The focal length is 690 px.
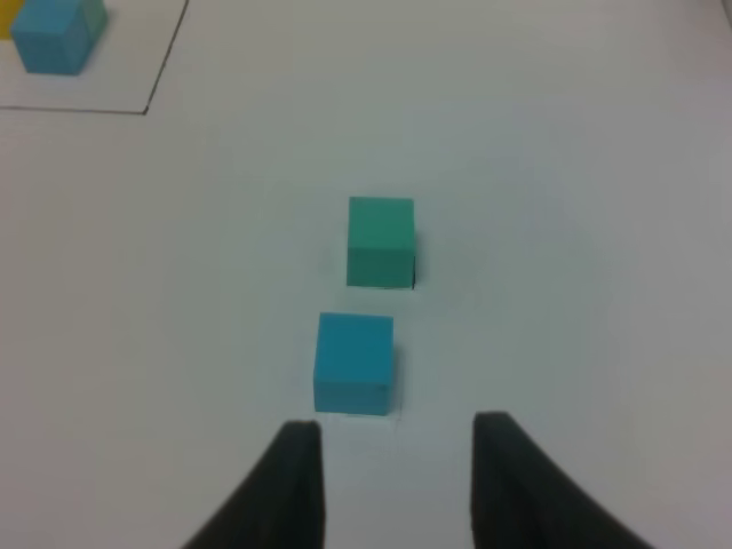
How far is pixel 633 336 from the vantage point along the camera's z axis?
0.429 m

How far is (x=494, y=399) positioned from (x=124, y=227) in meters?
0.262

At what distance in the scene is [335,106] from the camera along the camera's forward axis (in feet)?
1.805

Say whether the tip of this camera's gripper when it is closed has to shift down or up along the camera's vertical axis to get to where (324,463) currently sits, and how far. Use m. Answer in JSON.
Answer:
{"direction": "down", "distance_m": 0.069}

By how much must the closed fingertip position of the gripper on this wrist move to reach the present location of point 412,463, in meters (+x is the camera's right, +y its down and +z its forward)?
(0.021, 0.070, 0.251)

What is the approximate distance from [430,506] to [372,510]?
30 millimetres

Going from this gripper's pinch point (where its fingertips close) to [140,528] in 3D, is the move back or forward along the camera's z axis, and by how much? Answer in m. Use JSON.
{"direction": "back", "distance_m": 0.026}

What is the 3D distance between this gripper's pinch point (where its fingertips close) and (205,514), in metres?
0.256

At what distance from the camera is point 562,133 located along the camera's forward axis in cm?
54.5

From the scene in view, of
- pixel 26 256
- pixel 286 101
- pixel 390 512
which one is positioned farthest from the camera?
pixel 286 101

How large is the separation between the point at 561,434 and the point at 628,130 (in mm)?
278

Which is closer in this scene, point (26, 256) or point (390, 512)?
point (390, 512)

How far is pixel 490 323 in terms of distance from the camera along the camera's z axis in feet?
1.410

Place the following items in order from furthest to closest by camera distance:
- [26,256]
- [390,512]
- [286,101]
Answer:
[286,101], [26,256], [390,512]

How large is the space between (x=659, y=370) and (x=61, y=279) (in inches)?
14.37

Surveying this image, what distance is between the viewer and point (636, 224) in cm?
48.8

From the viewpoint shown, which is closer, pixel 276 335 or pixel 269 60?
pixel 276 335

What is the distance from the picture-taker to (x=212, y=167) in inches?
19.69

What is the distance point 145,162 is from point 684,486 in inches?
18.42

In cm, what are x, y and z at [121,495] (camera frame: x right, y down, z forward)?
(-3.2, 2.9, 9.2)

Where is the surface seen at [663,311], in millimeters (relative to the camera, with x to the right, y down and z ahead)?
(186, 23, 443)

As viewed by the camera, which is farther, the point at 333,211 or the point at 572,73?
the point at 572,73

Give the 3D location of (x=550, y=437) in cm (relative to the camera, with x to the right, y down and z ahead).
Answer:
(10.0, 8.9, 38.5)

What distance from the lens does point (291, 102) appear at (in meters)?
0.550

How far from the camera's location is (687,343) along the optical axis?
429 millimetres

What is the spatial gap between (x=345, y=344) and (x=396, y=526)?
3.72 inches

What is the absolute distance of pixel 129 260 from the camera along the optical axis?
444mm
